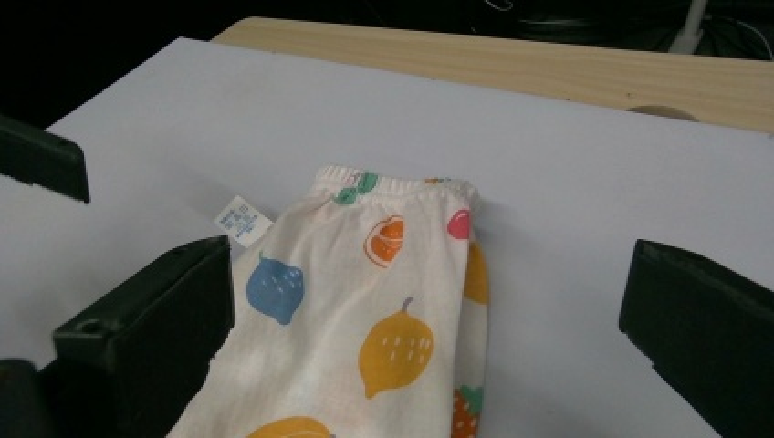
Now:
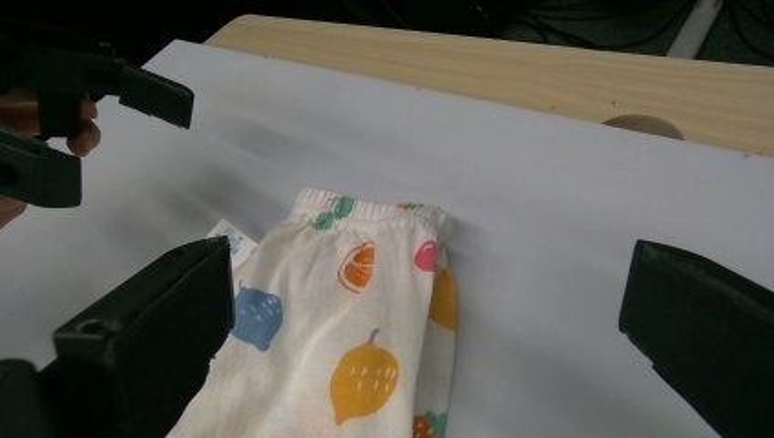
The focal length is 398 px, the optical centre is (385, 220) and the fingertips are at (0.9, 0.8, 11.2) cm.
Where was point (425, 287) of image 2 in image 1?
[460, 254]
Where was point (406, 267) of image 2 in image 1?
[439, 235]
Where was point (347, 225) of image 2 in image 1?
[371, 200]
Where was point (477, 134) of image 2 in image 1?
[497, 119]
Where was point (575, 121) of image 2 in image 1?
[598, 107]
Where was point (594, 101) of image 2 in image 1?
[609, 93]
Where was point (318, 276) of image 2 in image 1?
[342, 249]
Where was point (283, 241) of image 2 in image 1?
[304, 215]
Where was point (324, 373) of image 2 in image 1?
[350, 346]
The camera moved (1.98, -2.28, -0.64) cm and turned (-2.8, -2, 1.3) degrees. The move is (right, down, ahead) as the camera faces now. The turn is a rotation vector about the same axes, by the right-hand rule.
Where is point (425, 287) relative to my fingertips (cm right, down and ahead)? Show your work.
Match in image 1: (460, 254)
Lens distortion: small
With the camera's turn undone = (460, 254) rotated by (2.8, 2, -1.3) degrees = (475, 233)
Shift in y = 233 - 287 = -54 px
Pixels from centre = 233 - 220 = 13 px
Depth = (focal length × move down - pixels from centre × move ahead) / shift = (398 × (-2.28) - 13 × (-0.64)) / (-54) = (-907.44 - (-8.32)) / (-54) = -899.12 / (-54) = 16.7 cm
Right of the camera = (x - centre x) × depth / focal length = (425 - 385) × 16.7 / 398 = 1.7 cm
Down from the camera = (y - centre y) × depth / focal length = (287 - 220) × 16.7 / 398 = 2.8 cm
From the fingertips = (right, down, depth) - fingertips = (1.7, 2.8, 16.7) - (0.9, 0.8, 11.2) = (0.8, 2.0, 5.5) cm
Between the fingers? no
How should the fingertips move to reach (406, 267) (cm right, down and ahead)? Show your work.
Match in image 1: (439, 235)
Lens distortion: small
With the camera's turn undone = (439, 235) rotated by (2.8, 2, -1.3) degrees = (453, 214)
Shift in y = 214 - 267 = -53 px
Pixels from centre = 214 - 220 = -6 px
Depth = (focal length × move down - pixels from centre × move ahead) / shift = (398 × (-2.28) - (-6) × (-0.64)) / (-53) = (-907.44 - 3.84) / (-53) = -911.28 / (-53) = 17.2 cm
Right of the camera = (x - centre x) × depth / focal length = (406 - 385) × 17.2 / 398 = 0.9 cm
Down from the camera = (y - centre y) × depth / focal length = (267 - 220) × 17.2 / 398 = 2.0 cm
From the fingertips = (right, down, depth) - fingertips = (0.9, 2.0, 17.2) - (0.9, 0.8, 11.2) = (0.0, 1.2, 6.0) cm
Between the fingers? no
